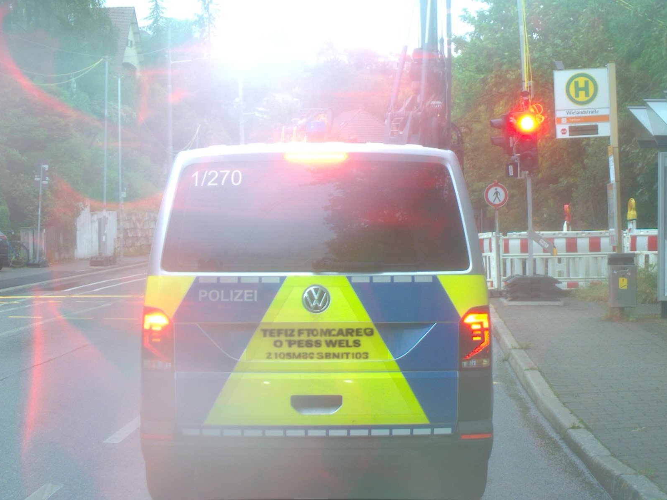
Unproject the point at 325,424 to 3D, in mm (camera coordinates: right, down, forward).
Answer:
(-37, 846, 6961)

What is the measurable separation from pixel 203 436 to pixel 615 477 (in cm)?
270

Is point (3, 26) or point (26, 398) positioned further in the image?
point (3, 26)

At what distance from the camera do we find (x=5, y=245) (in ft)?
120

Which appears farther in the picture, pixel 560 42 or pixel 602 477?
pixel 560 42

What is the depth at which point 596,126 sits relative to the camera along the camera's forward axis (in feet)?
62.6

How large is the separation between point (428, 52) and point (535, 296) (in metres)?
36.5

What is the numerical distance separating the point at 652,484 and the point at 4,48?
4298 centimetres

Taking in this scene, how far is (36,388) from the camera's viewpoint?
42.8 feet

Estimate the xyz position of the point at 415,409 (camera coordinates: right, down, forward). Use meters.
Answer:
(0.40, 0.78, 7.01)

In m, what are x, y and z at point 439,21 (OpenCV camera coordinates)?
(4.30, -9.24, 58.10)

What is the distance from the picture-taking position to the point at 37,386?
13.4m

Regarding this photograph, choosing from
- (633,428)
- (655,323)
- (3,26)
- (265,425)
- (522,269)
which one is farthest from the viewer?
(3,26)

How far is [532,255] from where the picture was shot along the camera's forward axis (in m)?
24.3

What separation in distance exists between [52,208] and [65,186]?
3.59 meters

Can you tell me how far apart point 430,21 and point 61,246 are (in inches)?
833

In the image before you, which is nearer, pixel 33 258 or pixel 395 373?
pixel 395 373

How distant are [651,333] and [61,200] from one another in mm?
28462

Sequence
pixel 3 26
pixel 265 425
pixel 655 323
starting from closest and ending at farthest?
1. pixel 265 425
2. pixel 655 323
3. pixel 3 26

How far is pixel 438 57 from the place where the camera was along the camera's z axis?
57.0m

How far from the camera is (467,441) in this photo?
694 cm

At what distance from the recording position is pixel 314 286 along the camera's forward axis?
6987 mm

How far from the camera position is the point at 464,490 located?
24.0 feet
